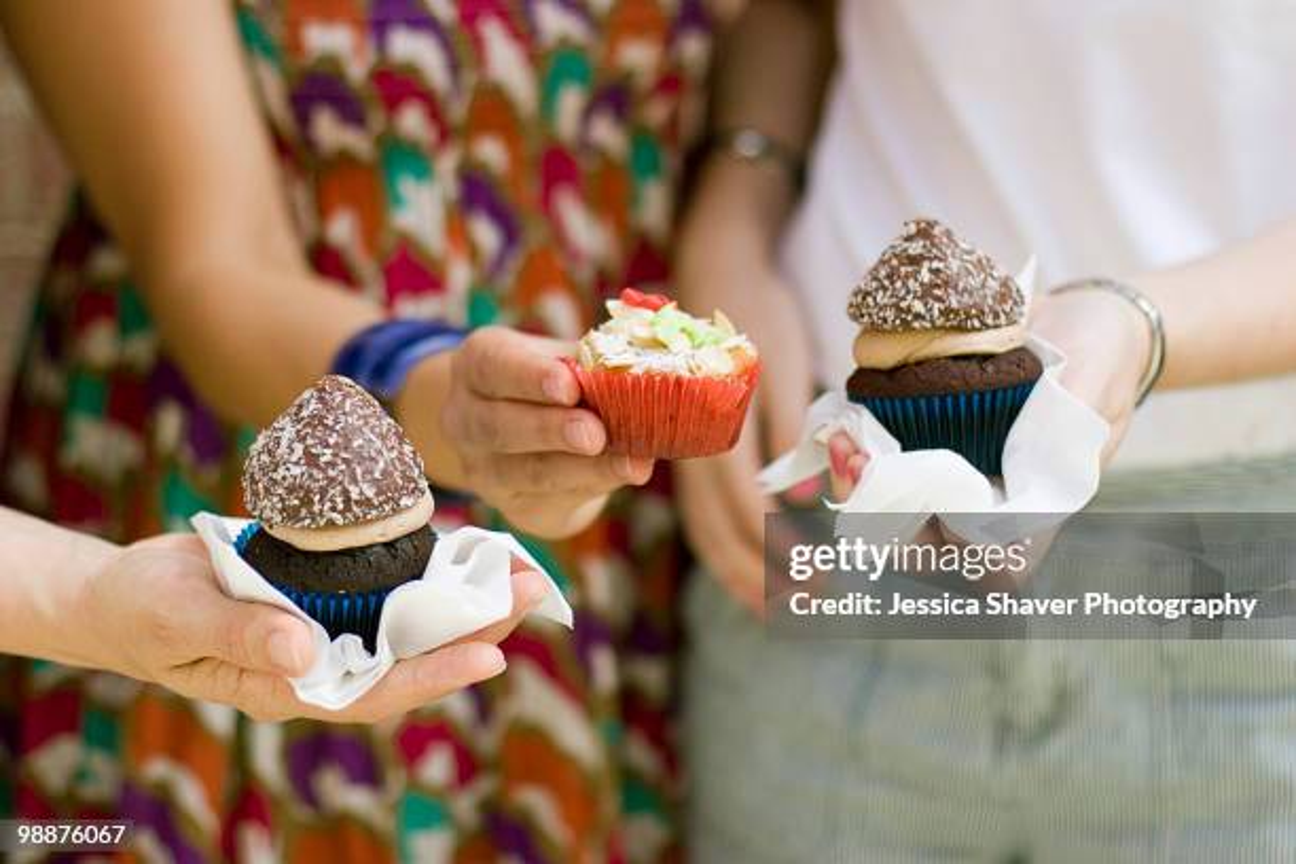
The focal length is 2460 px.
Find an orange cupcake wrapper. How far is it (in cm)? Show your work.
Location: (668, 409)
Edge pixels: (585, 403), (746, 414)
Apparent span = √((746 − 585)² + (414 − 403)²) = 161 px
Physical span ≈ 6.3 cm
Distance from the camera = focal length × physical span / apparent span = 2460 × 6.3 / 161 = 96.3 cm
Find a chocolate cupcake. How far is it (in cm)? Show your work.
Location: (337, 507)
Edge pixels: (325, 378), (369, 649)
Apparent span = √((369 − 325)² + (649 − 378)²) = 275 px
Physical span ≈ 9.8 cm
Distance from the camera = focal length × physical span / apparent span = 2460 × 9.8 / 275 = 87.7 cm
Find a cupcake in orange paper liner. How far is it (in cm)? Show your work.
Location: (666, 378)
Edge pixels: (581, 339), (744, 414)
Apparent span = √((744 − 581)² + (414 − 339)²) = 179 px
Physical span ≈ 7.0 cm
Distance from the camera = focal length × physical span / apparent span = 2460 × 7.0 / 179 = 96.2 cm
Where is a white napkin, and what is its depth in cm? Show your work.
Location: (405, 610)
Edge pixels: (227, 594), (566, 602)
Apparent span = √((566 − 227)² + (602 − 594)²) = 339 px
Physical span ≈ 12.0 cm
Distance from the camera = focal length × physical span / apparent span = 2460 × 12.0 / 339 = 87.1 cm
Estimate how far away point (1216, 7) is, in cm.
107.9
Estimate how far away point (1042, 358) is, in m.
0.977
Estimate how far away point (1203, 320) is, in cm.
102.1
